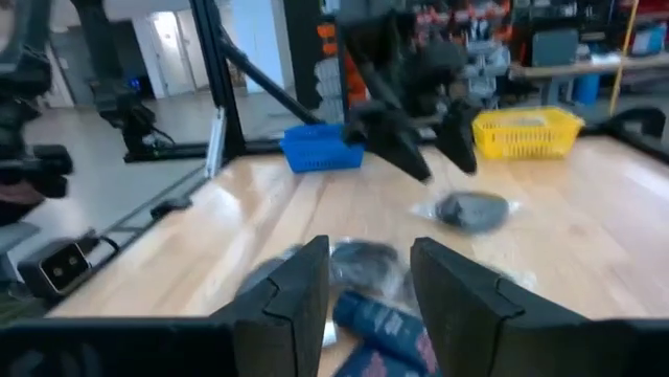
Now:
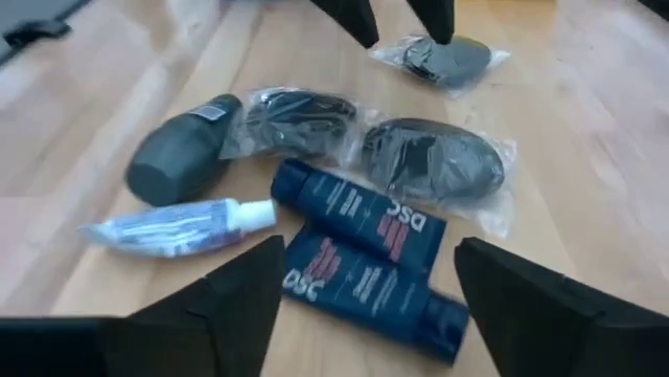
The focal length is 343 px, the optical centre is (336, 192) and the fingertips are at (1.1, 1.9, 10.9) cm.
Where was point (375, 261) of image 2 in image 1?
[414, 371]
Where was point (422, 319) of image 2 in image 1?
out of view
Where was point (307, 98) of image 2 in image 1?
[360, 246]
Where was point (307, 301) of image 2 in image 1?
out of view
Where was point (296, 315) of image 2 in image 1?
out of view
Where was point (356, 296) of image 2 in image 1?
out of view
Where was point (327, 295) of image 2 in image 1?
out of view
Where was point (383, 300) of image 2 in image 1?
out of view
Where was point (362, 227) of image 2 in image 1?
[403, 343]
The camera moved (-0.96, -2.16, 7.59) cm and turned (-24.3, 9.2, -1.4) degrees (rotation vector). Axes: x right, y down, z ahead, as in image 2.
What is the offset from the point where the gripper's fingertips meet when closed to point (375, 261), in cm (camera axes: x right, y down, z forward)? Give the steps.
Match in image 1: (414, 371)
Lens distortion: small
Corrected for the turn = (414, 371) rotated by (24.3, -9.2, 1.4) degrees = (349, 210)
Disparity in y = 210 − 261 = -51 px
Pixels from centre = 210 − 192 = 18 px
Depth = (focal length × move down − pixels from centre × move ahead) / disparity = (343 × (-2.16) − 18 × 7.59) / (-51) = (-740.88 − 136.62) / (-51) = -877.5 / (-51) = 17.2 cm
Right of the camera = (x − centre x) × depth / focal length = (375 − 336) × 17.2 / 343 = 2.0 cm
Down from the camera = (y − centre y) × depth / focal length = (261 − 192) × 17.2 / 343 = 3.5 cm
Offset = (right, down, depth) − fingertips = (2.0, 3.5, 17.2) − (1.1, 1.9, 10.9) = (0.9, 1.6, 6.3) cm
Would the fingertips close on that exact spot? no
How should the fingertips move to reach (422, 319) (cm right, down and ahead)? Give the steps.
Match in image 1: out of view, so can't triangulate
Depth by eye ≈ 14.8 cm
Right of the camera = (x − centre x) × depth / focal length = (422 − 336) × 14.8 / 343 = 3.7 cm
Down from the camera = (y − centre y) × depth / focal length = (319 − 192) × 14.8 / 343 = 5.5 cm
Offset = (right, down, depth) − fingertips = (3.7, 5.5, 14.8) − (1.1, 1.9, 10.9) = (2.6, 3.6, 3.9) cm
Would the fingertips close on that exact spot? no
